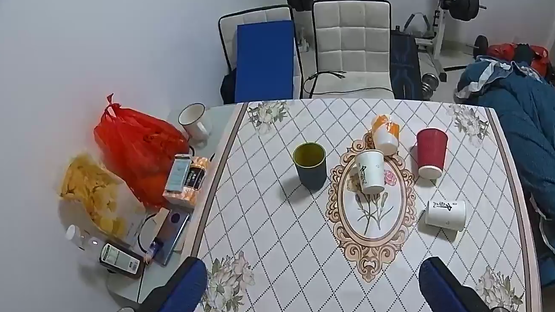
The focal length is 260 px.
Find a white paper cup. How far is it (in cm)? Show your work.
Location: (369, 161)
Edge pixels: (369, 149), (369, 194)
Size in the image = 194 - 149 = 45 px
Physical size ≈ 10.5 cm
Distance from the camera = focal length × physical size / size in the image = 260 × 10.5 / 45 = 60.7 cm
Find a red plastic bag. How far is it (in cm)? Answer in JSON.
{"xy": [140, 146], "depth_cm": 60.0}
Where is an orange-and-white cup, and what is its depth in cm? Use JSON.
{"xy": [383, 130], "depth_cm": 63.7}
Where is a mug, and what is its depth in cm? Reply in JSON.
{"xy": [193, 119], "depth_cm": 74.8}
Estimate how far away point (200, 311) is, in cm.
51.3
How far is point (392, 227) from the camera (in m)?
0.575
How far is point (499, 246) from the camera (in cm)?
50.8
